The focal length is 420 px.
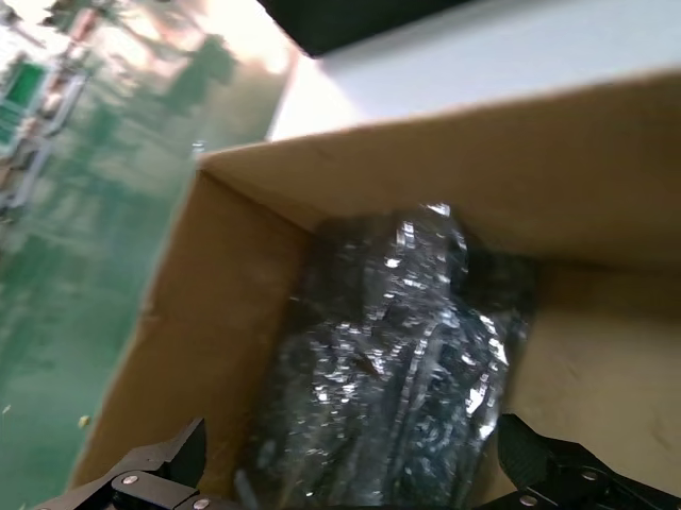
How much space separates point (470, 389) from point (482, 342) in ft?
0.094

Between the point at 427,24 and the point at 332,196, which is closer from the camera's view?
the point at 332,196

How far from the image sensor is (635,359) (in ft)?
0.735

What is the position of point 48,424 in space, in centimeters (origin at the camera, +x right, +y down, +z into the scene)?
(-189.0, 112.2, 269.6)

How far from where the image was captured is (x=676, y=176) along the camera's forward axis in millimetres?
156

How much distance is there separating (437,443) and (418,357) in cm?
5.0

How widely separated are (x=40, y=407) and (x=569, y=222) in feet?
11.796

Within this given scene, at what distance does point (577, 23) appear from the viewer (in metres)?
0.327

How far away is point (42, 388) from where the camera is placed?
9.730 ft

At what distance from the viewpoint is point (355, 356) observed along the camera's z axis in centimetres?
26.9

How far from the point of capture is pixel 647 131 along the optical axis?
0.139 meters

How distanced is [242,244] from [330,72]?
307 millimetres

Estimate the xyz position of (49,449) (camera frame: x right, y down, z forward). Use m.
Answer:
(-1.787, 1.223, 2.559)

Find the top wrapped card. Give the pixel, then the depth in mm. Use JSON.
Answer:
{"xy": [404, 352], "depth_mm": 249}

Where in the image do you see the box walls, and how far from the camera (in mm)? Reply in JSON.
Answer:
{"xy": [214, 308], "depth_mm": 296}

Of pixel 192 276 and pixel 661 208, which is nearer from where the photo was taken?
pixel 661 208

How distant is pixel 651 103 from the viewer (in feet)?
0.420

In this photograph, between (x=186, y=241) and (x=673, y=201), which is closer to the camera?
(x=673, y=201)

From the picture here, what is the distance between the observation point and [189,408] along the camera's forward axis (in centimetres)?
28.9
